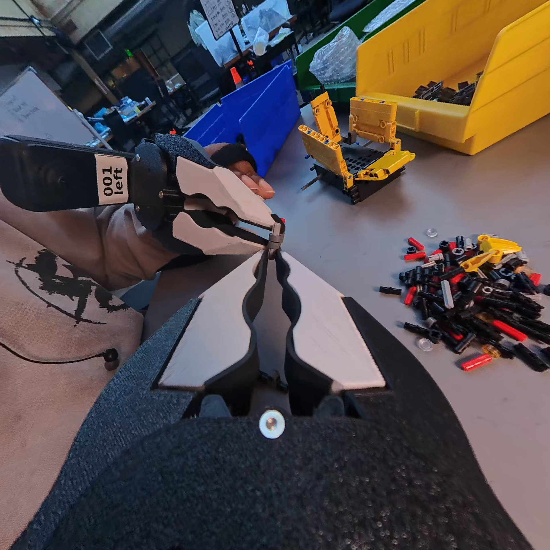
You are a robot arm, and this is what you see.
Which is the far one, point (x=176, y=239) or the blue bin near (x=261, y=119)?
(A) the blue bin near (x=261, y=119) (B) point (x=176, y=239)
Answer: (A) the blue bin near (x=261, y=119)
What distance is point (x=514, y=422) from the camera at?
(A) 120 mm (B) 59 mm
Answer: (A) 120 mm
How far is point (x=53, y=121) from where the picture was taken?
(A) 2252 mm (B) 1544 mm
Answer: (A) 2252 mm
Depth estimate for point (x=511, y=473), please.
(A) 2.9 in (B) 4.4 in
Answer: (B) 4.4 in
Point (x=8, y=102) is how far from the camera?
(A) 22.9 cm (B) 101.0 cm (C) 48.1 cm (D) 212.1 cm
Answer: (D) 212.1 cm
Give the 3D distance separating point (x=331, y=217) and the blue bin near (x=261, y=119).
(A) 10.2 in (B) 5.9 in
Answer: (A) 10.2 in
